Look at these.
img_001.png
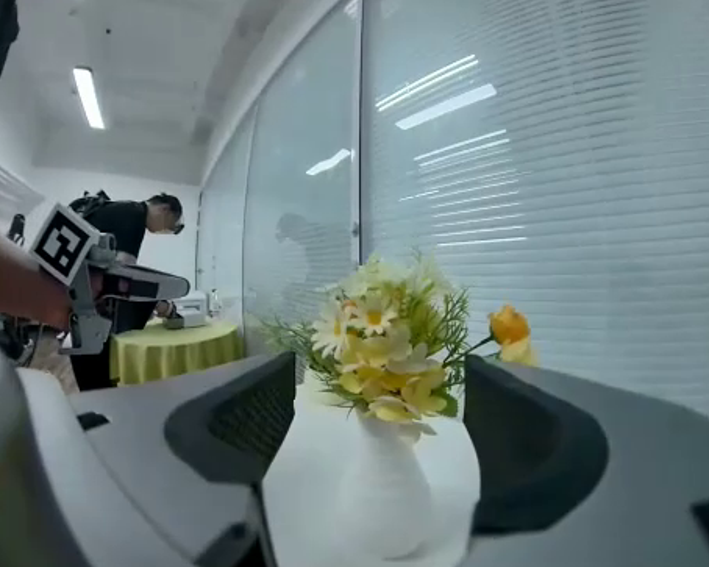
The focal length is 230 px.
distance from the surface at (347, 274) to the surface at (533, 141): 51.4 centimeters
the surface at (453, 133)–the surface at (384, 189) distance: 20.0 centimeters
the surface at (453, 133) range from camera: 35.7 centimeters
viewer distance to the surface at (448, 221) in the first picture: 39.6 centimeters
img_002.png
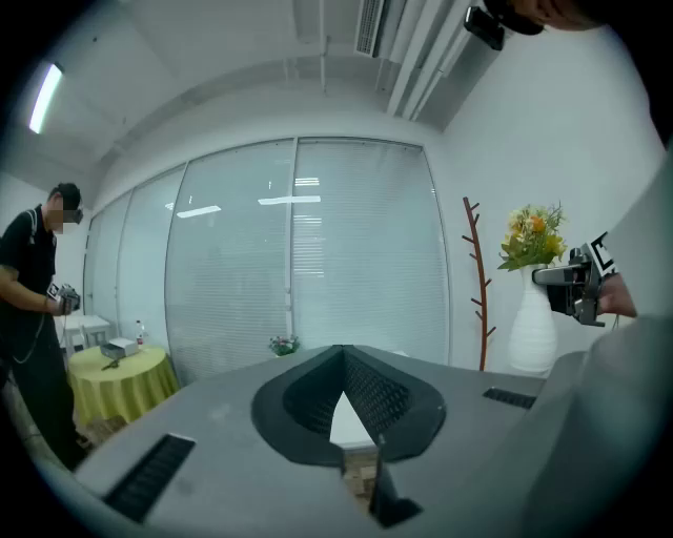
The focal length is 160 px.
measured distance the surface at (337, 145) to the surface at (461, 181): 91.0 centimeters
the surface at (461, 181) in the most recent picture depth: 86.3 centimeters
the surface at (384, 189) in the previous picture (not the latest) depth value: 50.8 centimeters
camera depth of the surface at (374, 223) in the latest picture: 91.8 centimeters
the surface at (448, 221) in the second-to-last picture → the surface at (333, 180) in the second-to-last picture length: 40.0 centimeters
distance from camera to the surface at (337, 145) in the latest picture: 95.4 centimeters
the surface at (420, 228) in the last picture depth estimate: 92.0 centimeters
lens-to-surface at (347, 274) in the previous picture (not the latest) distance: 63.7 centimeters
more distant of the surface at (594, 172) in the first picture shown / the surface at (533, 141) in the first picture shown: The surface at (533, 141) in the first picture shown
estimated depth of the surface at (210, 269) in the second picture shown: 87.4 centimeters
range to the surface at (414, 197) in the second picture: 93.5 centimeters
